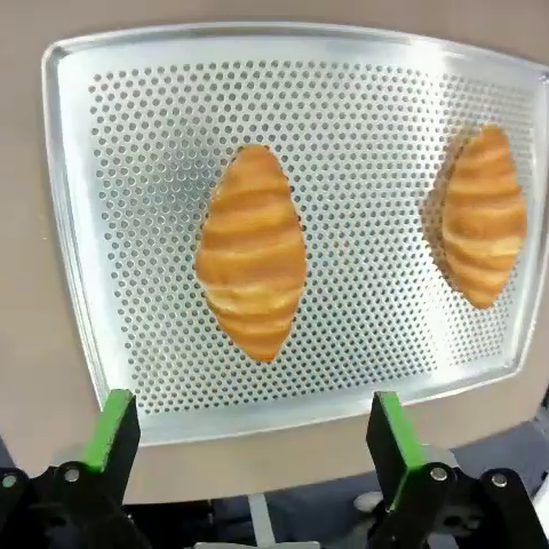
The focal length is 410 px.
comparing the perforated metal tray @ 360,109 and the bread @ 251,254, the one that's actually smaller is the bread.
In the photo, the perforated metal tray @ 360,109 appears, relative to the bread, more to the right.
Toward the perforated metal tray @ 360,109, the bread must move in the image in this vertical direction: up.
